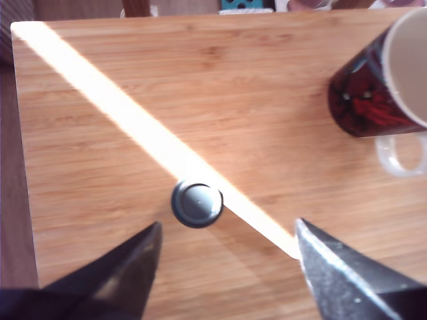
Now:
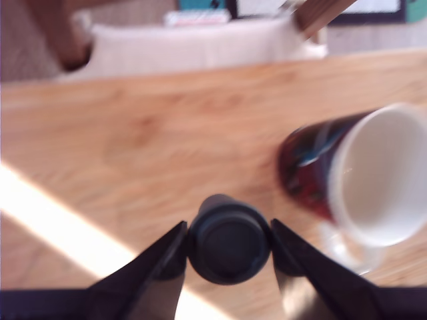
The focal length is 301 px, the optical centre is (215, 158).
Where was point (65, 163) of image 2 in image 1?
[148, 78]
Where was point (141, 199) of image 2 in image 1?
[207, 114]
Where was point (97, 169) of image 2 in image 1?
[173, 85]
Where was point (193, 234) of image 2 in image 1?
moved
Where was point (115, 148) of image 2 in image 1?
[187, 69]
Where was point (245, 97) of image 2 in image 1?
[295, 35]
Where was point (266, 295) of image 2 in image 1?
[324, 221]
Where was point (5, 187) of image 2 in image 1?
[102, 92]
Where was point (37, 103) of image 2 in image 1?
[131, 30]
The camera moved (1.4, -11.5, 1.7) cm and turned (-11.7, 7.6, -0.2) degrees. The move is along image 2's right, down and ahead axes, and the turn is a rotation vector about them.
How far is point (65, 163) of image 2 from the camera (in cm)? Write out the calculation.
In image 1: (148, 78)
Lens distortion: small
Corrected for the turn = (148, 78) rotated by (11.7, -7.6, 0.2) degrees = (97, 2)
Disparity in y = 2 - 163 = -161 px
Pixels from centre = 2 - 158 = -156 px
Depth = (focal length × move down - pixels from centre × move ahead) / disparity = (301 × (-11.5) - (-156) × 1.7) / (-161) = (-3461.5 - (-265.2)) / (-161) = -3196.3 / (-161) = 19.9 cm
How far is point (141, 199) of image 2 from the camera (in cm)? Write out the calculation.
In image 1: (207, 114)
Lens distortion: small
Corrected for the turn = (207, 114) rotated by (11.7, -7.6, 0.2) degrees = (165, 47)
Disparity in y = 47 - 199 = -152 px
Pixels from centre = 47 - 158 = -111 px
Depth = (focal length × move down - pixels from centre × move ahead) / disparity = (301 × (-11.5) - (-111) × 1.7) / (-152) = (-3461.5 - (-188.7)) / (-152) = -3272.8 / (-152) = 21.5 cm
